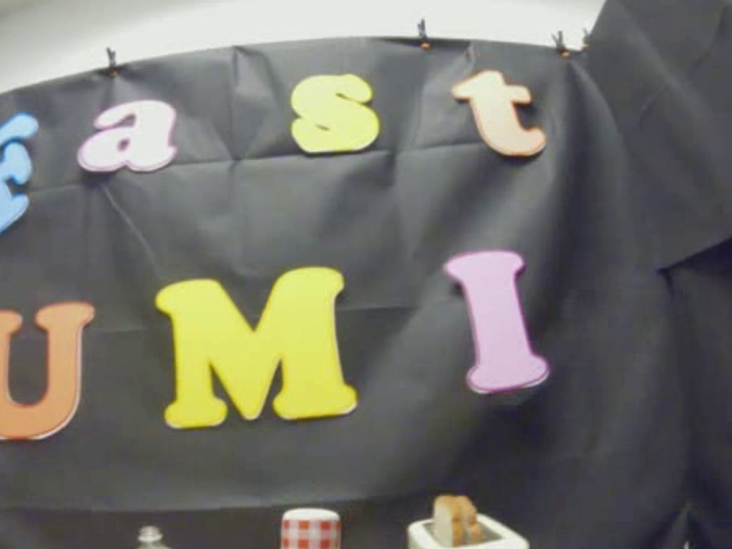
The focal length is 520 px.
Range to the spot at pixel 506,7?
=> Looks like 1356 mm.
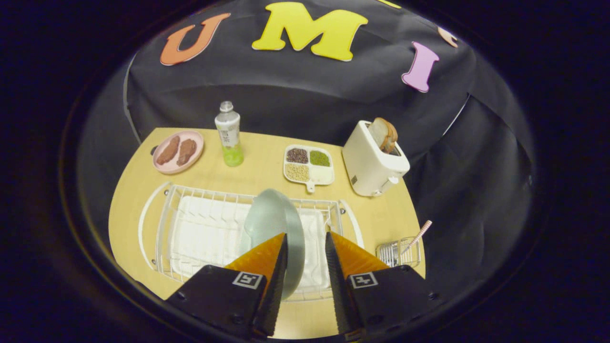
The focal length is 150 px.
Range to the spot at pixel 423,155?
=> Looks like 762 mm.
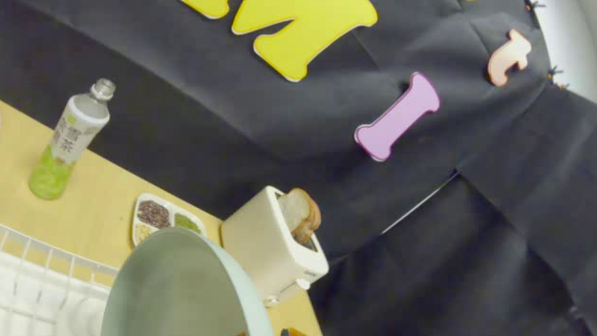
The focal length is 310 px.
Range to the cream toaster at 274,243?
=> Looks like 534 mm.
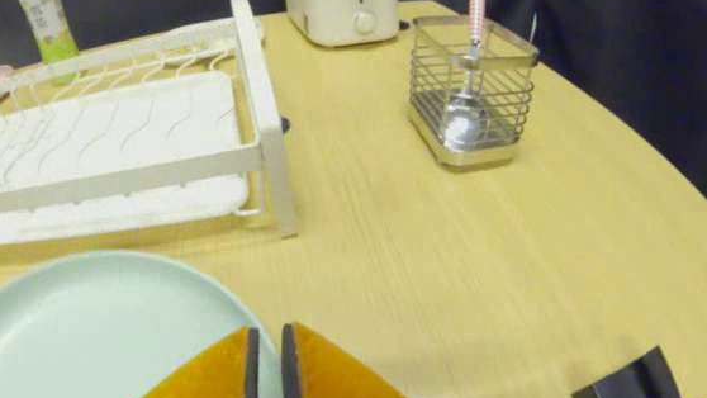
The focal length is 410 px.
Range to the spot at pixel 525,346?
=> Looks like 179 mm.
